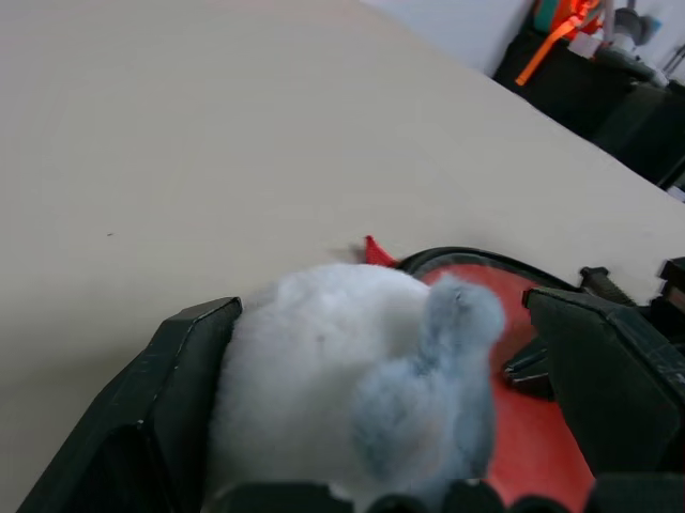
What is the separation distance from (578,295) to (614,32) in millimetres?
1232

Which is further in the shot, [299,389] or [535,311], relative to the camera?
[535,311]

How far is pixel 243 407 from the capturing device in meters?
0.077

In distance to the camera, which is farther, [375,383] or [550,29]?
[550,29]

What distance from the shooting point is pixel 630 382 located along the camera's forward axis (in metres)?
0.067

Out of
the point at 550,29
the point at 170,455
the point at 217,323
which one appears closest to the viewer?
the point at 170,455

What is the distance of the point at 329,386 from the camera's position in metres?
0.074

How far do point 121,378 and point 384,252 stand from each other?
15.5 cm

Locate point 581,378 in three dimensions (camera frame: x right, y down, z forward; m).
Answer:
(0.046, 0.023, 0.080)

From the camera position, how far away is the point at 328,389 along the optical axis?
74 mm

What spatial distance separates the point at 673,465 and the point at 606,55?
3.947ft

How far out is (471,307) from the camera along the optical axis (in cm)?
7.4

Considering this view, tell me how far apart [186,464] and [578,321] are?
0.076 meters

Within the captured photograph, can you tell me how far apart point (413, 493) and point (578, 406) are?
0.041 m

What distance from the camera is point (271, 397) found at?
0.076 meters

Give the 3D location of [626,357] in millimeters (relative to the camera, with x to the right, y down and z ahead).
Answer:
(47, 16, 69)

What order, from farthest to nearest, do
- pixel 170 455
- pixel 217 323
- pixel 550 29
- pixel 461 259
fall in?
pixel 550 29, pixel 461 259, pixel 217 323, pixel 170 455

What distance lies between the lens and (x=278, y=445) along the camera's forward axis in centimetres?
7.2

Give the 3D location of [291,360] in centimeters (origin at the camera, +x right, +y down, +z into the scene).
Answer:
(-0.9, 1.9, 8.0)

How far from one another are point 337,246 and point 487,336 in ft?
0.471

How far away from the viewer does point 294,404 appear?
7.4 cm

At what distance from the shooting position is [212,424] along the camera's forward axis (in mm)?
78

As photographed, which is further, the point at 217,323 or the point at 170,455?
the point at 217,323
